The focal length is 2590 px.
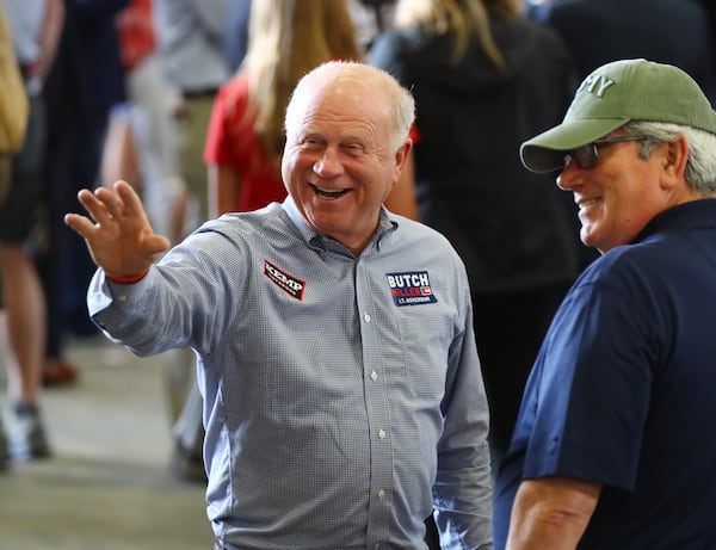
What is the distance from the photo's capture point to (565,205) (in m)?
8.08

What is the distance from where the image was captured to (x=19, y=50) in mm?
9062

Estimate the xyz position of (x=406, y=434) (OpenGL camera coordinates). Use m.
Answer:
(0.08, -0.27, -4.37)

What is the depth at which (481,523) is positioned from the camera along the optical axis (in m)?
4.74

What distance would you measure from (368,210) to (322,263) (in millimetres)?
141

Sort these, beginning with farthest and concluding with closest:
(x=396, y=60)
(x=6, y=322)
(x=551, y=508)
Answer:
(x=6, y=322), (x=396, y=60), (x=551, y=508)

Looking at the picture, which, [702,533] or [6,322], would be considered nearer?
[702,533]

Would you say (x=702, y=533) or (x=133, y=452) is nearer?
(x=702, y=533)

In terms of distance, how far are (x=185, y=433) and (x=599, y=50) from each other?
2079 mm

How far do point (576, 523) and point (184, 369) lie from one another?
18.1 feet

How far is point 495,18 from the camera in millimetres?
7496

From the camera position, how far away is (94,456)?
9906 millimetres

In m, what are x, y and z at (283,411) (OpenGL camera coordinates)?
(-0.12, -0.22, -4.21)

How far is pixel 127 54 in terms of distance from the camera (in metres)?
14.2

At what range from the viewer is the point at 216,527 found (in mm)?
4363

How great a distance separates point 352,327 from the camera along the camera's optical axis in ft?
14.3

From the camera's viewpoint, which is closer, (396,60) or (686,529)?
(686,529)

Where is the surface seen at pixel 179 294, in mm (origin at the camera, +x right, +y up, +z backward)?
(-272, -29, -3951)

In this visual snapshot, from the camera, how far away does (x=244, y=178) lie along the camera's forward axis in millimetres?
7270

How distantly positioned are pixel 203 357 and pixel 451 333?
1.77 ft

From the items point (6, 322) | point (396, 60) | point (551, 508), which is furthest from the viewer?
point (6, 322)

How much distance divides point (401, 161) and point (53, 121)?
6.61 m

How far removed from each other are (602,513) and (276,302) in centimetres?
64
